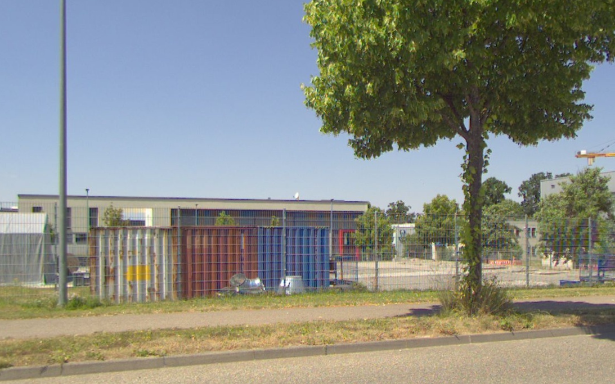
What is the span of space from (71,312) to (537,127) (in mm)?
8843

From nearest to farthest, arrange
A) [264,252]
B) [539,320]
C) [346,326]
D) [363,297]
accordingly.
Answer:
1. [346,326]
2. [539,320]
3. [363,297]
4. [264,252]

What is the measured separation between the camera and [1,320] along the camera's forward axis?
9005 millimetres

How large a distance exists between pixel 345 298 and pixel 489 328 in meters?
4.52

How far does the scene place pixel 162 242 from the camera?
16.7 meters

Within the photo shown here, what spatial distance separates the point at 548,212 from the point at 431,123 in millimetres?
40092

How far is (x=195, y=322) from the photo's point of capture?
8.25 m

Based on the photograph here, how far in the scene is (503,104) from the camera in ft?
32.4

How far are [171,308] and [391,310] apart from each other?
403 cm

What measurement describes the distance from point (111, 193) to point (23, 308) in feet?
212

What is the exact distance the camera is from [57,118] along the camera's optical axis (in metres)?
11.0

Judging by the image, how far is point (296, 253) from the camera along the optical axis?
18.1m

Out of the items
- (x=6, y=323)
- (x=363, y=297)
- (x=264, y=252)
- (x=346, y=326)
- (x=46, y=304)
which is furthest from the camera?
(x=264, y=252)

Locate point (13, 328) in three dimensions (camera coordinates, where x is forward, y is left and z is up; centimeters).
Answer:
(799, 416, -187)

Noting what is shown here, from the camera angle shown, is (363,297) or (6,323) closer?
(6,323)

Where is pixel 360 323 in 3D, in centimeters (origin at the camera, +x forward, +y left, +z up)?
(749, -74, -174)

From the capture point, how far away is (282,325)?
297 inches

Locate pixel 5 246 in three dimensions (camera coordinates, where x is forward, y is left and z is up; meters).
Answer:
(33.09, 17.52, -3.11)

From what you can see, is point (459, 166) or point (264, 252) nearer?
point (459, 166)

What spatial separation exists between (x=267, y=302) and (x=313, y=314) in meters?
1.99

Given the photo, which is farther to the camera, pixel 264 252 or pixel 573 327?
pixel 264 252

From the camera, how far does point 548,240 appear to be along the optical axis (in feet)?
154

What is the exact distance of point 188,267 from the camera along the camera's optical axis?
16857mm
